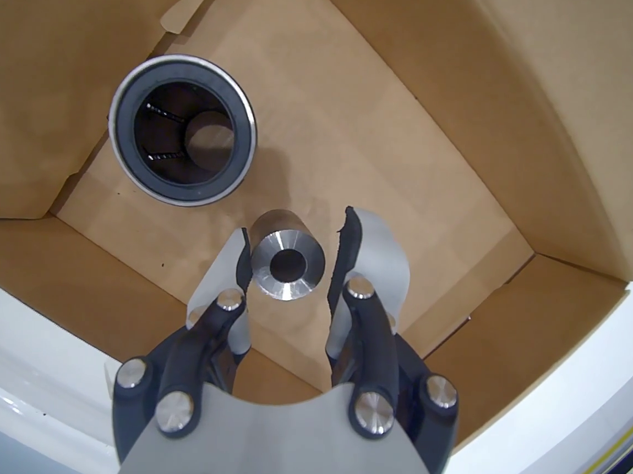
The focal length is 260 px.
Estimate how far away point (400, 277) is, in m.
0.091
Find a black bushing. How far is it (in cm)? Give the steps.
Position in the image: (167, 95)
Endpoints: (124, 169), (242, 90)
Apparent size = sqrt((242 - 124)**2 + (169 - 90)**2) = 142 px
Actual size ~ 5.0 cm
Distance from the camera = focal length * actual size / apparent size = 260 * 5.0 / 142 = 9.2 cm
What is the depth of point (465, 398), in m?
0.174
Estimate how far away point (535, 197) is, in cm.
14.7
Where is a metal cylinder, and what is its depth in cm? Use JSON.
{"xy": [287, 257], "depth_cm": 12.4}
